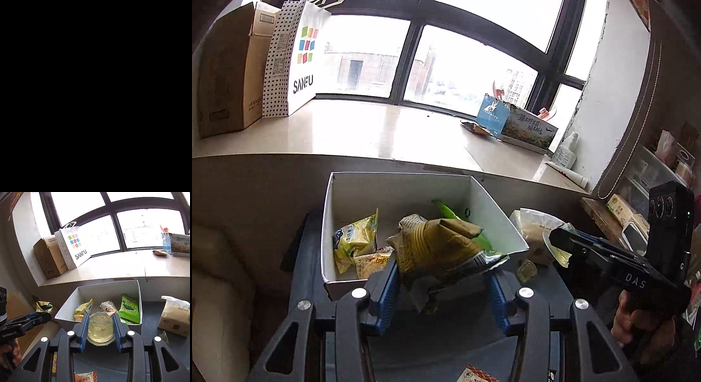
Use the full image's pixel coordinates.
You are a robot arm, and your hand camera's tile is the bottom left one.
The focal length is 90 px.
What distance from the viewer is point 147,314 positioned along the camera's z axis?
30.9 cm

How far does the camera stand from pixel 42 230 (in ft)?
2.599

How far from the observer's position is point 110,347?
0.825 feet

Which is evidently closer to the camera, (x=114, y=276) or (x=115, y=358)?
(x=115, y=358)

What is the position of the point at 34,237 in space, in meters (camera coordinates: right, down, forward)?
(-0.663, -0.549, 0.696)

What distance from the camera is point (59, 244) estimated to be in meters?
0.706

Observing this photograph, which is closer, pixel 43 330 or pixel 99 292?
pixel 99 292

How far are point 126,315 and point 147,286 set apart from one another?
15.7 cm

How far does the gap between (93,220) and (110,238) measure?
0.888ft

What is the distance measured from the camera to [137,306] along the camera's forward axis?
1.075 ft

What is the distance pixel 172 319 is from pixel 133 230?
0.811 m

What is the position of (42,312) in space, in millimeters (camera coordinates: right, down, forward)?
(-104, 48, 152)

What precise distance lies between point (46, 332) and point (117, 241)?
3.811 ft

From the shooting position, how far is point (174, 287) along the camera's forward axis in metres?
0.263

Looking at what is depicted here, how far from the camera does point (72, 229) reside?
740 millimetres

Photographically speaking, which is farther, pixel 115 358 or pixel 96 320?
pixel 115 358

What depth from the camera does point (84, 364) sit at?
216 mm
